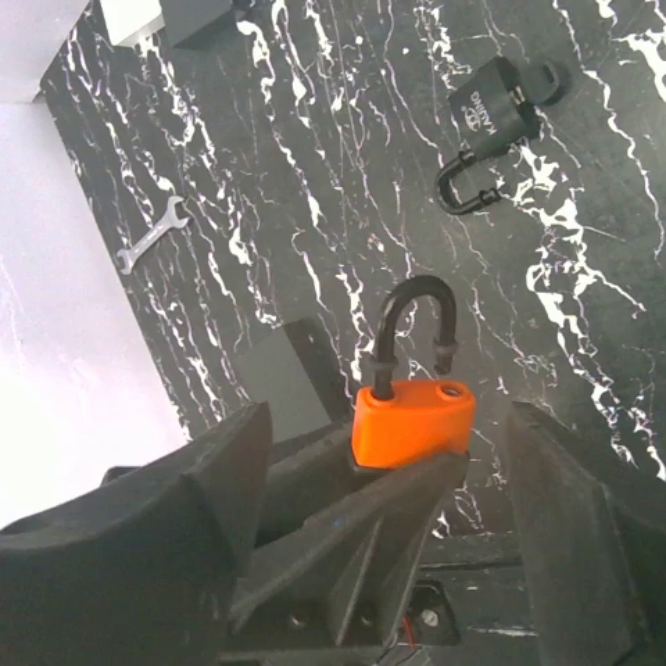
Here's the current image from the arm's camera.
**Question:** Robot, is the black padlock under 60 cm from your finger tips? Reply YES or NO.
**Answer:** YES

